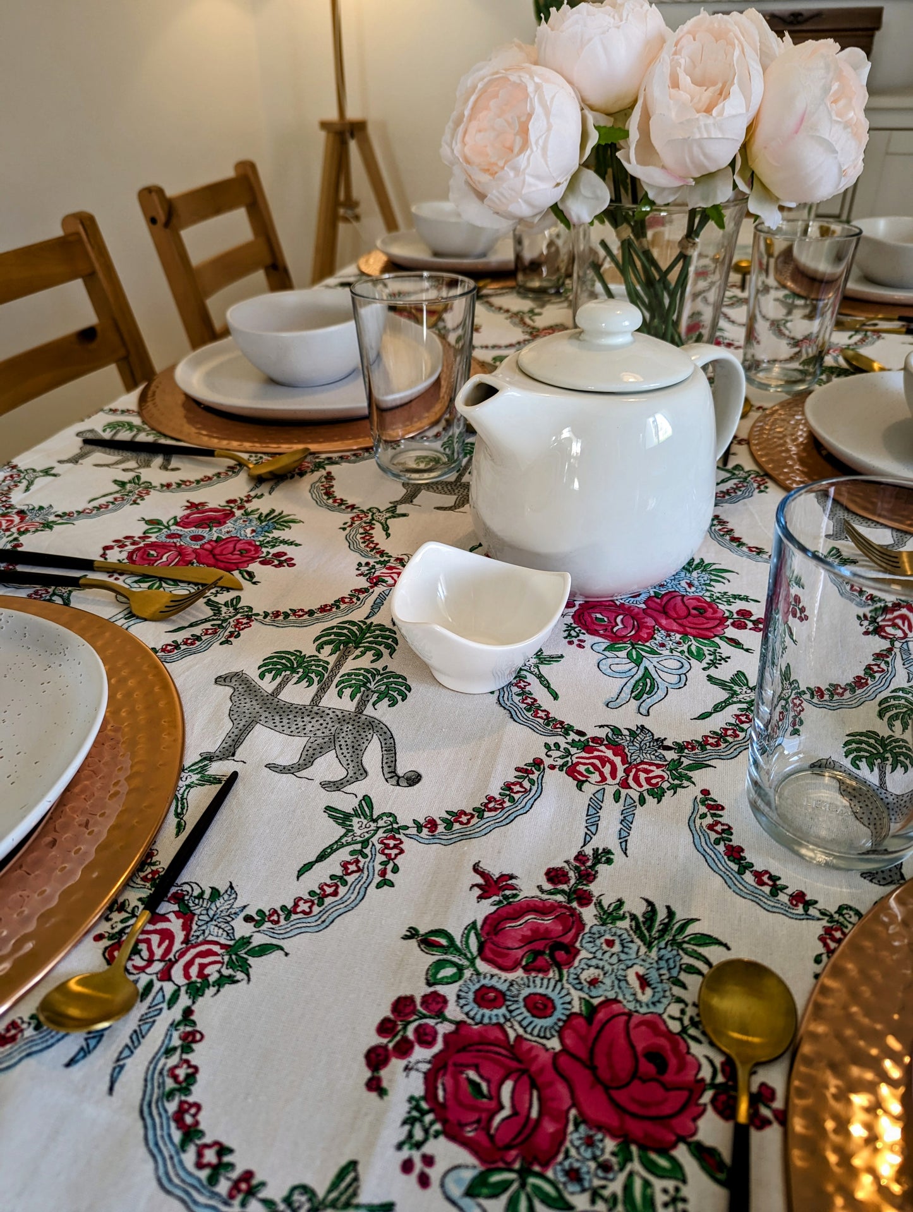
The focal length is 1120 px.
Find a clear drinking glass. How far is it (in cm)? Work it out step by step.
Pixel: (415, 370)
Endpoints: (412, 275), (417, 481)
Size in pixels = √((417 − 412)² + (481 − 275)²) = 206 px
Physical size ≈ 16.8 cm
Distance from the camera = focal length × physical size ÷ size in pixels = 1120 × 16.8 ÷ 206 = 91.3 cm
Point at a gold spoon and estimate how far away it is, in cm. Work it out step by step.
Pixel: (115, 983)
Endpoints: (67, 1029), (237, 772)
Size in pixels = √((237 − 67)² + (1029 − 772)²) = 308 px
Physical size ≈ 14.8 cm
Distance from the camera = focal length × physical size ÷ size in pixels = 1120 × 14.8 ÷ 308 = 53.8 cm
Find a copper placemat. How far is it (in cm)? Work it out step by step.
Pixel: (280, 435)
Endpoints: (145, 420), (438, 419)
Size in pixels = √((438 − 145)² + (420 − 419)²) = 293 px
Physical size ≈ 27.2 cm
Distance from the camera = focal length × physical size ÷ size in pixels = 1120 × 27.2 ÷ 293 = 104.0 cm
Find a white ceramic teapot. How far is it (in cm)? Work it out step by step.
Pixel: (599, 452)
Endpoints: (522, 564), (674, 345)
Size in pixels = √((674 − 522)² + (564 − 345)²) = 267 px
Physical size ≈ 17.3 cm
Distance from the camera = focal length × physical size ÷ size in pixels = 1120 × 17.3 ÷ 267 = 72.6 cm
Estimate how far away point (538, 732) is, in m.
0.676
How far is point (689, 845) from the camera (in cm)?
60.6
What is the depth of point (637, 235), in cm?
86.7
